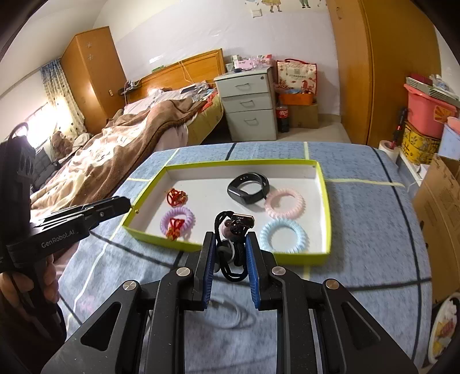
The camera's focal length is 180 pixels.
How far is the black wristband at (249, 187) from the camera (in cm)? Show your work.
Actual size ~ 5.8 cm
Edge pixels: (230, 197), (267, 179)
Size in the image = sqrt((267 - 230)**2 + (197 - 179)**2) = 41 px
Depth = focal length * actual size / size in the image = 180 * 5.8 / 41 = 25.5 cm
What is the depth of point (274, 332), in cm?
12.4
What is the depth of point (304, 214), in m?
0.21
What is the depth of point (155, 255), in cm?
22.1
